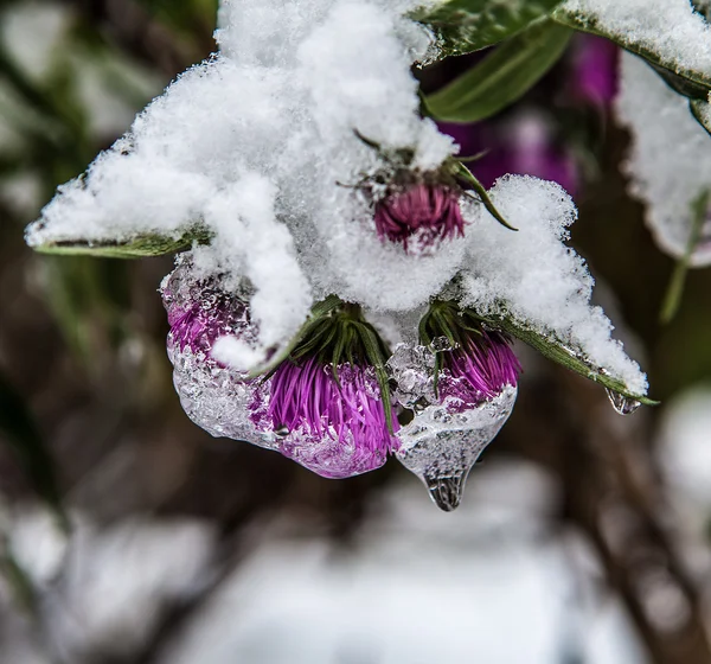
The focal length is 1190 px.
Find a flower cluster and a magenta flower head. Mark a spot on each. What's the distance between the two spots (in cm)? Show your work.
Flower cluster: pixel (346, 388), depth ≈ 18.7 cm
Magenta flower head: pixel (452, 398), depth ≈ 18.7 cm
Offset across the image ≈ 1.7 cm
Depth offset = 18.7 − 18.7 = 0.0 cm
Straight-line distance = √(offset across the image² + depth offset²) = √(1.7² + 0.0²) = 1.7 cm
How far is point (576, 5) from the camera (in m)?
0.193
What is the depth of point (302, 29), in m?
0.186
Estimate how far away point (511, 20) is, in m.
0.172
